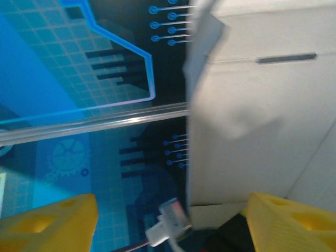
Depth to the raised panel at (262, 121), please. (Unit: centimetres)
17.7
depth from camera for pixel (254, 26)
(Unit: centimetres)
12.2
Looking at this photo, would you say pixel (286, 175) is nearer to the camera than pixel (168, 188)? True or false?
true
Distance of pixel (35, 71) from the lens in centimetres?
51.0
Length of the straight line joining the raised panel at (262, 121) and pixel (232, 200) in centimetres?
11.2
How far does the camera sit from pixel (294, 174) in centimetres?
23.0
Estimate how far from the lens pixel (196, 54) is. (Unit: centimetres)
12.1
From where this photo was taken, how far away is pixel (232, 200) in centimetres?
24.1
